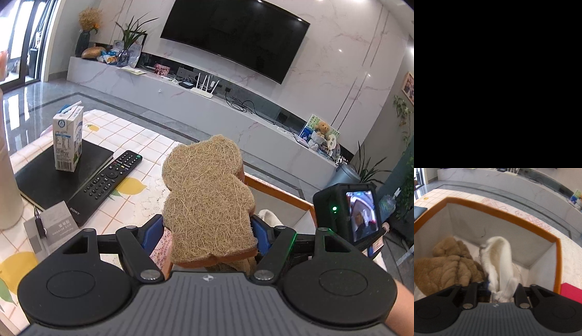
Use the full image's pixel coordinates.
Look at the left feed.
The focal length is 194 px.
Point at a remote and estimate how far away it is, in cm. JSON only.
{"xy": [106, 181], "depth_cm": 32.0}
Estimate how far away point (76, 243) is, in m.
0.07
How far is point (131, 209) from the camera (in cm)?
31.0
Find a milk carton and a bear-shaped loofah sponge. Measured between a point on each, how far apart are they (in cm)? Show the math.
Milk carton: pixel (68, 139), depth ≈ 25.7 cm
Bear-shaped loofah sponge: pixel (207, 191), depth ≈ 13.4 cm
Gap in the image plane ≈ 24.1 cm
Depth gap = 25.7 - 13.4 = 12.3 cm
Distance = sqrt(gap in the image plane^2 + depth gap^2) = sqrt(24.1^2 + 12.3^2) = 27.1 cm
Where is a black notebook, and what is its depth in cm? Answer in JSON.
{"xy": [46, 175], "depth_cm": 26.1}
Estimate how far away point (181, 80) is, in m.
1.72
